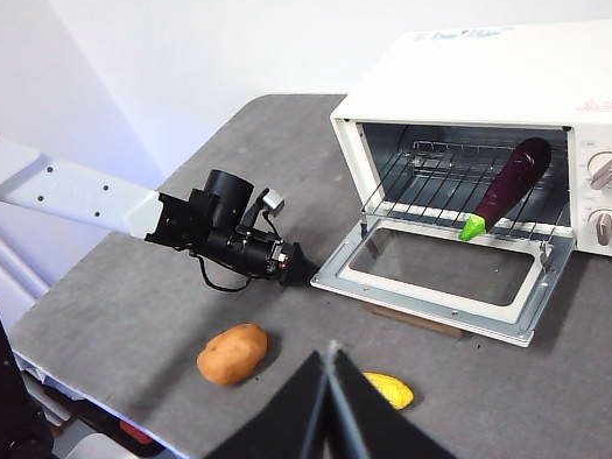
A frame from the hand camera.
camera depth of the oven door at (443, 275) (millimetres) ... 697
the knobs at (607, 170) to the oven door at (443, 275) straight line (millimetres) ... 245
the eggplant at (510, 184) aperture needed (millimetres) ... 39
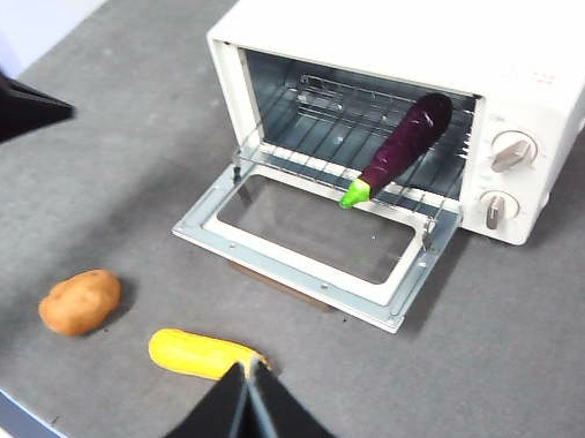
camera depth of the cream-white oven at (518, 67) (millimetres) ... 434
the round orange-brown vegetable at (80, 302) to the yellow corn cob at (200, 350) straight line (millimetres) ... 156
